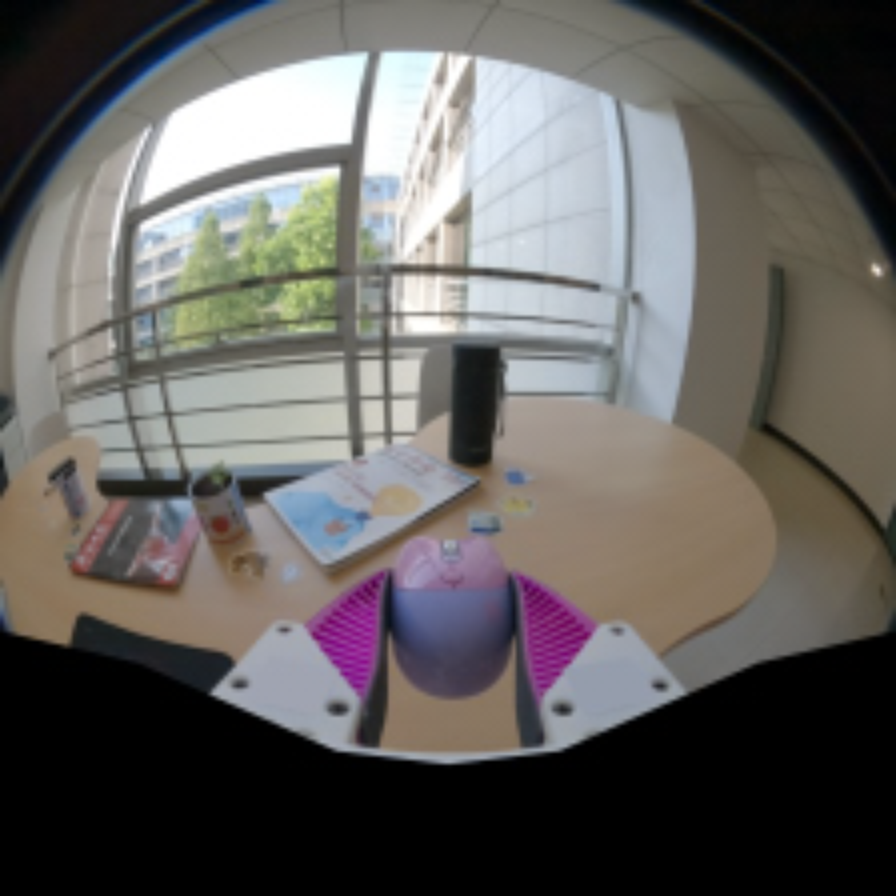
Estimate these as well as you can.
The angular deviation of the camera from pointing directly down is 64°.
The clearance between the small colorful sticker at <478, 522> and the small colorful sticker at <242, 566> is 27.2 cm.
